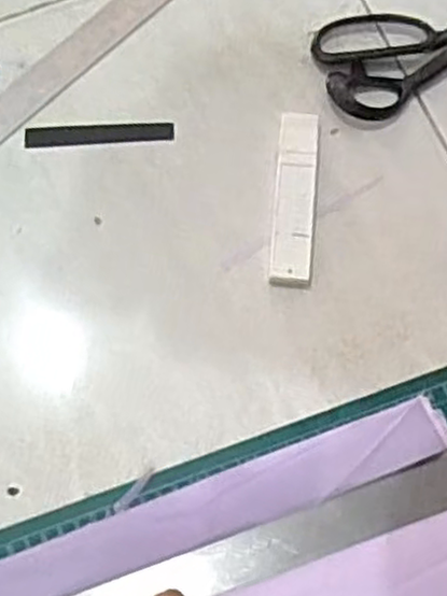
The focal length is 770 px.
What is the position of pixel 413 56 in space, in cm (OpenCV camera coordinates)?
(12.6, -16.2, 53.9)

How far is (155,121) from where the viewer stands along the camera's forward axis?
523 mm

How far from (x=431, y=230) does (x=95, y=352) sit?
0.747 feet

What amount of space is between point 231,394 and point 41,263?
14.6cm

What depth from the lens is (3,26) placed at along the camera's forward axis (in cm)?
53.9

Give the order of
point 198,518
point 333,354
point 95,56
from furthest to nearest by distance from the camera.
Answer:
point 95,56, point 333,354, point 198,518

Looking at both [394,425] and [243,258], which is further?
[243,258]

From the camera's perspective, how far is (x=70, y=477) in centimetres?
44.0

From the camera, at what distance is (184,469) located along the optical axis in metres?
0.443

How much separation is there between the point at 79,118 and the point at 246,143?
114 mm

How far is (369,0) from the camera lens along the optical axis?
558 mm

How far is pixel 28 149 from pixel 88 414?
0.186m

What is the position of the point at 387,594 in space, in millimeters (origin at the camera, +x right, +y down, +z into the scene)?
(89, 162, 419)

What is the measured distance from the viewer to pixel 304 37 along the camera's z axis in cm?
55.2

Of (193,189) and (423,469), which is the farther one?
(193,189)

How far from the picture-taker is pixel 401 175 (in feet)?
1.693

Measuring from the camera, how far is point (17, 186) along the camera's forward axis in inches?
19.64

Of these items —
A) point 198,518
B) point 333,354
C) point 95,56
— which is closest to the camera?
point 198,518

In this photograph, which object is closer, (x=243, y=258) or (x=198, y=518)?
(x=198, y=518)

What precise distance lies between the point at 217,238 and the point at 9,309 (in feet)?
0.459

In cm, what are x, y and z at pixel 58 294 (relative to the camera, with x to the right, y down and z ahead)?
(-10.4, -0.2, 47.4)

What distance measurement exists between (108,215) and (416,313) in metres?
0.204

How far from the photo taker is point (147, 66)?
1.747 ft
